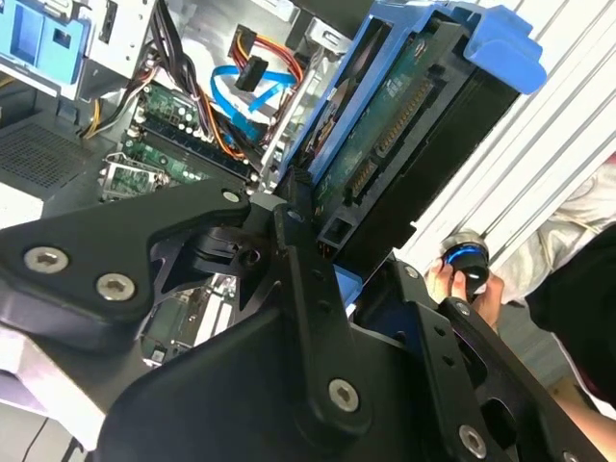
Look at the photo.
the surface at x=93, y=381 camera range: 61 mm
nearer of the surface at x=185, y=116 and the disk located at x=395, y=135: the disk located at x=395, y=135
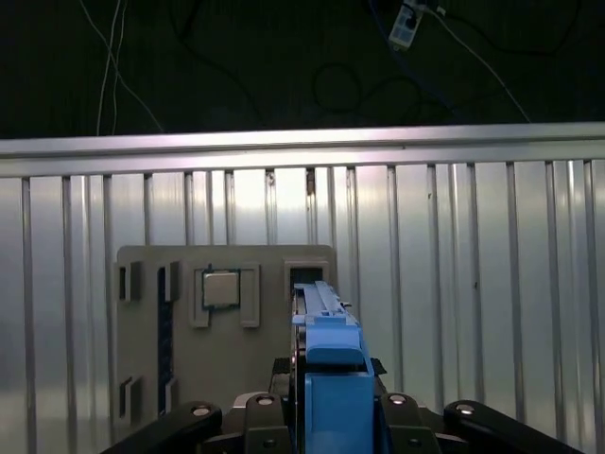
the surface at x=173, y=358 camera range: 357 mm
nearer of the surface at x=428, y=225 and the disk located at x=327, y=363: the disk located at x=327, y=363
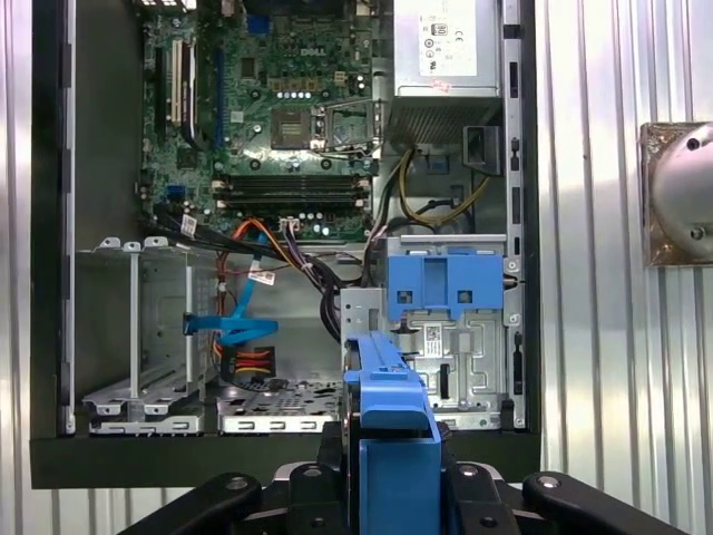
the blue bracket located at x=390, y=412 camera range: 118 mm
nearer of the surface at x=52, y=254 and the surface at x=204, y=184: the surface at x=52, y=254
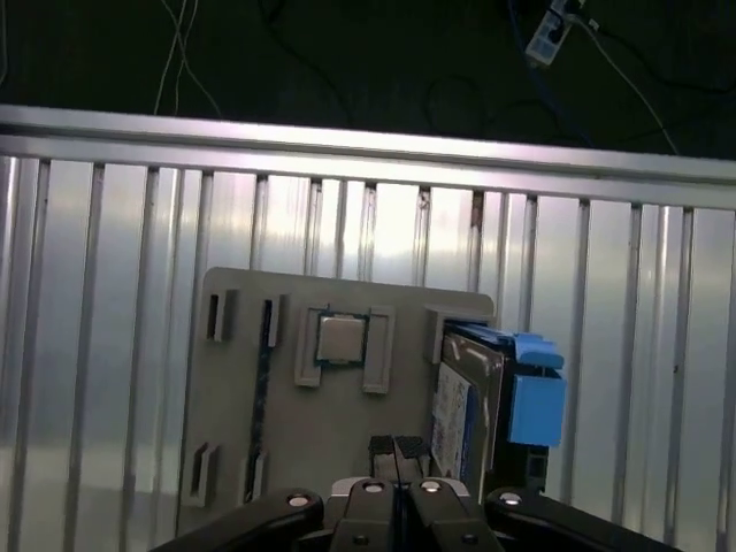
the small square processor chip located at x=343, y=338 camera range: 316 mm
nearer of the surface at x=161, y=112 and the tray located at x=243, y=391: the tray located at x=243, y=391
